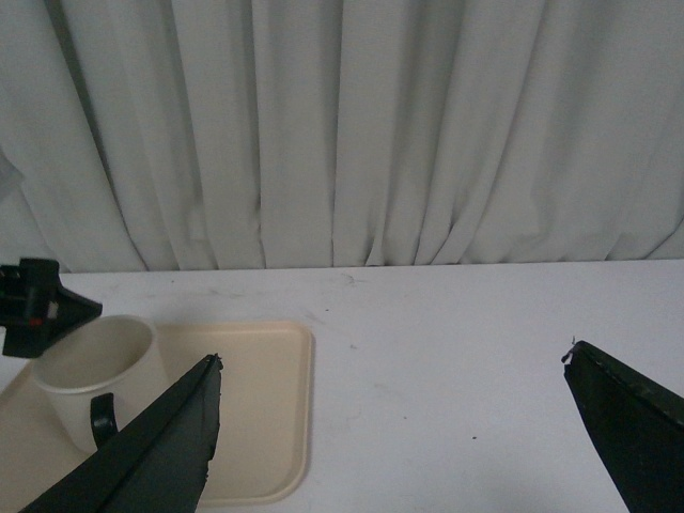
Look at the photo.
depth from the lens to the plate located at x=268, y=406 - 16.2 in
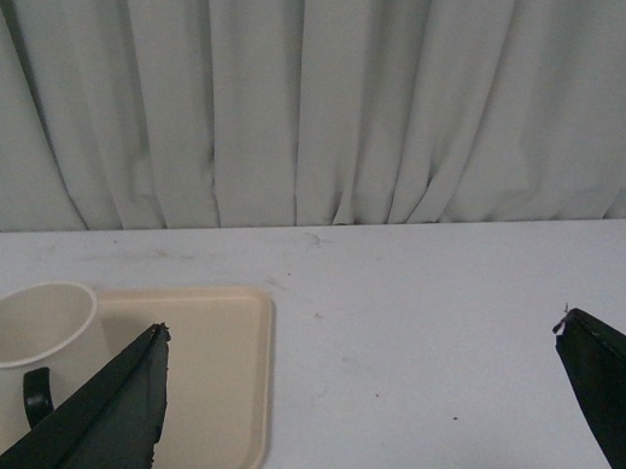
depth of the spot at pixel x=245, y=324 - 18.8 in
